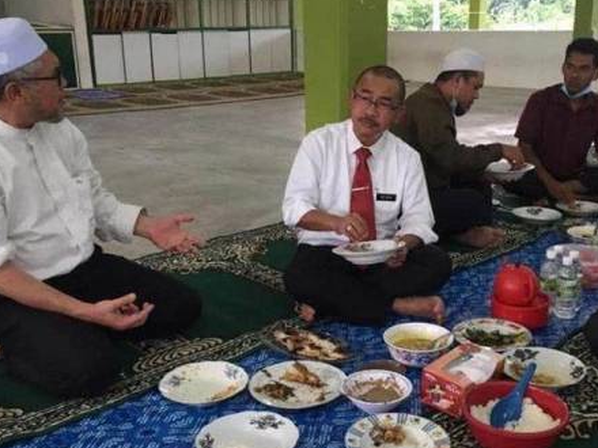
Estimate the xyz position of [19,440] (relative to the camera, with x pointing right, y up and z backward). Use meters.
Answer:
(-0.67, -0.52, -1.70)

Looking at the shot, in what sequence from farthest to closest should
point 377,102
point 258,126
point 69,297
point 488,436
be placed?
point 258,126, point 377,102, point 69,297, point 488,436

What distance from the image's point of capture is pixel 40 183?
197 cm

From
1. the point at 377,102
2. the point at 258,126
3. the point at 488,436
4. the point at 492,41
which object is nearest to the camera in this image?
the point at 488,436

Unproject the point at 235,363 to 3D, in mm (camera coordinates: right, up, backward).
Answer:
(-189, -419, -2078)

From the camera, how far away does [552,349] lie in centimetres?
199

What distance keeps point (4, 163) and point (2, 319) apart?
428mm

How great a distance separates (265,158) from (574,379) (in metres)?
3.72

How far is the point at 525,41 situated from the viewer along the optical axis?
10.1 metres

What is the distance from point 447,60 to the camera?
116 inches

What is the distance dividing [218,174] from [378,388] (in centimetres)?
316

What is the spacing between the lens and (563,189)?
135 inches

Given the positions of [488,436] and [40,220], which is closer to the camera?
[488,436]

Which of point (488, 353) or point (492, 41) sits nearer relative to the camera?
point (488, 353)

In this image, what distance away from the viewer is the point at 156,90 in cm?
979

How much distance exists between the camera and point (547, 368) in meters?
1.88

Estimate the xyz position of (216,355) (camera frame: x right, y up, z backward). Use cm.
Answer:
(-25, -40, -212)

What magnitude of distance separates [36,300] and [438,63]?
419 inches

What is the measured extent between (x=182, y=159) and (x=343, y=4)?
239cm

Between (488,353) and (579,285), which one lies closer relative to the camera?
(488,353)

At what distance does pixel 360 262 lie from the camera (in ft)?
7.29

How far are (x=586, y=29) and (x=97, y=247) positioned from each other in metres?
6.00

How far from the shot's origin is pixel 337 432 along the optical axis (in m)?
1.69
